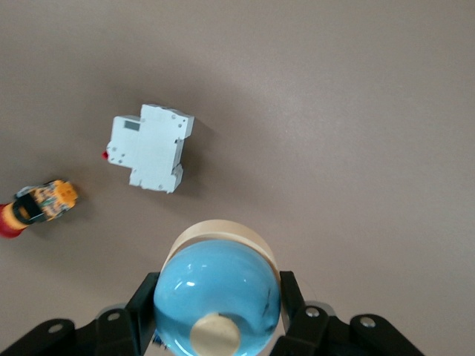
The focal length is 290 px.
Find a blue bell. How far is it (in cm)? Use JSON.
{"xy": [217, 293], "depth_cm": 11.6}
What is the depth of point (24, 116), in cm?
29.2
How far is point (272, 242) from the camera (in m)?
0.32
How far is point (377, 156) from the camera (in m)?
0.30
